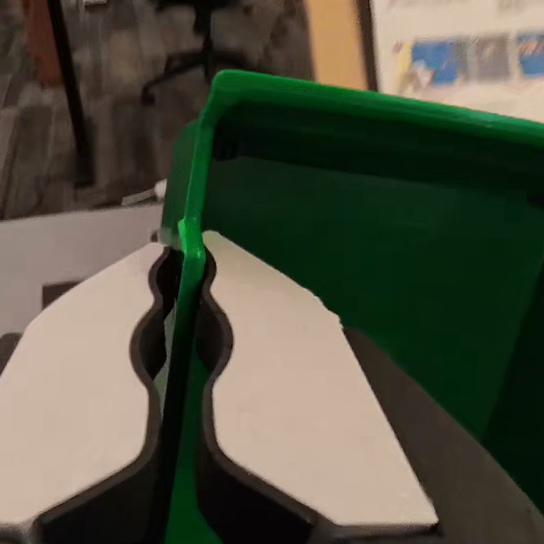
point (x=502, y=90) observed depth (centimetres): 45.2
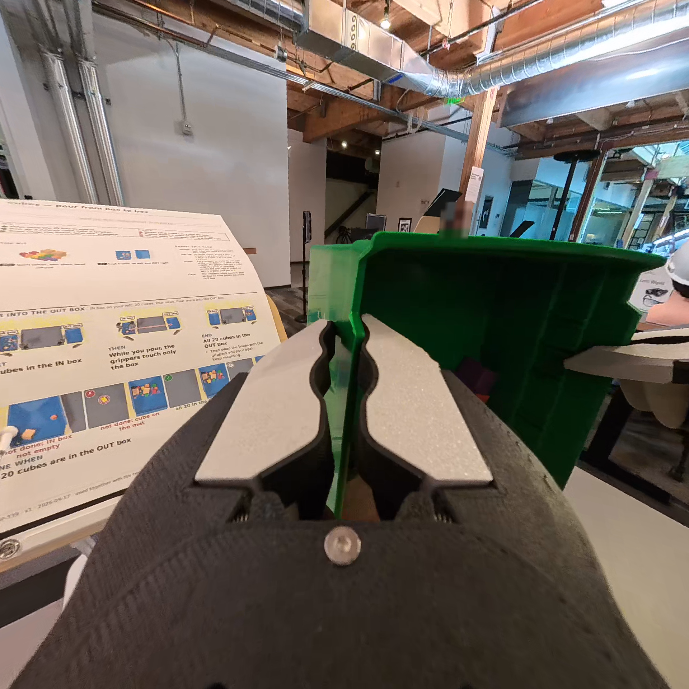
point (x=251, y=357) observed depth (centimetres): 36.3
